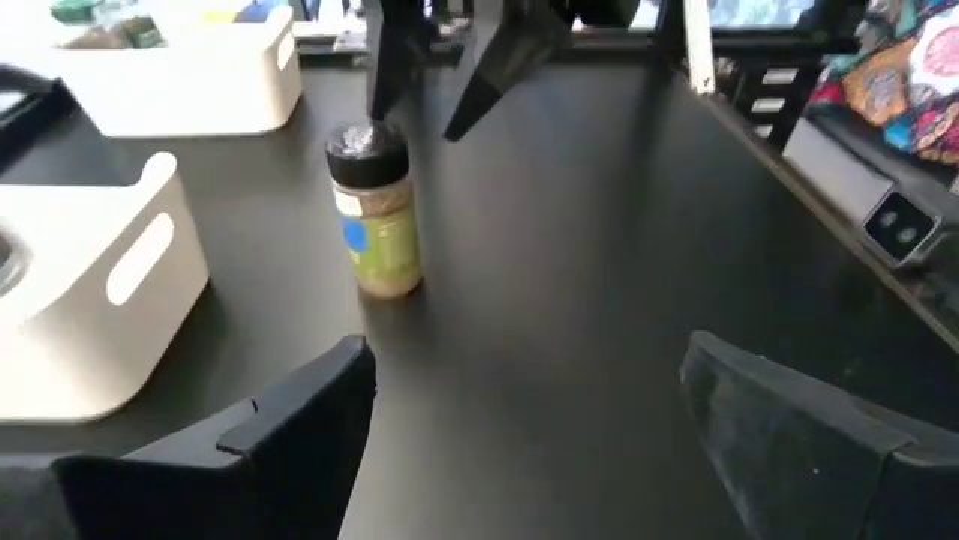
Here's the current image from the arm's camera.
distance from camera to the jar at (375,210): 26.9 centimeters
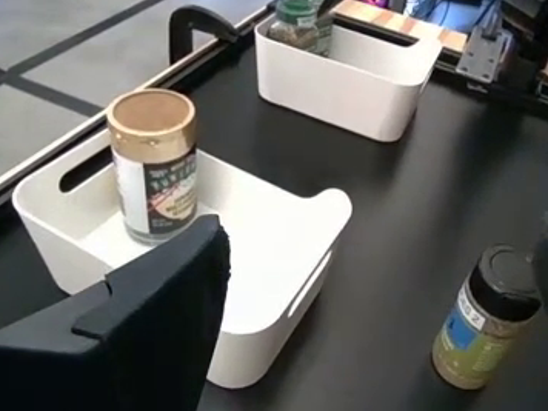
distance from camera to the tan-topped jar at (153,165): 34.2 centimeters
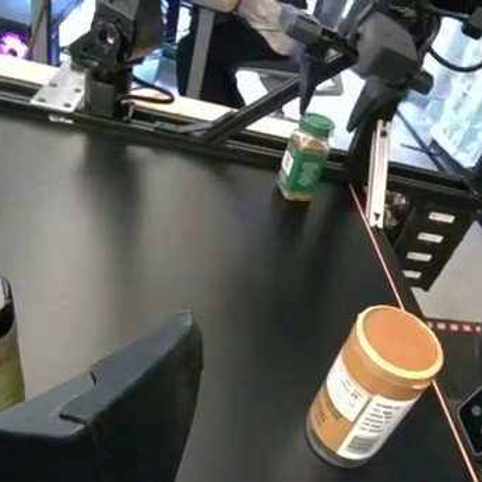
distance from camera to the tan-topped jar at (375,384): 27.3 centimeters
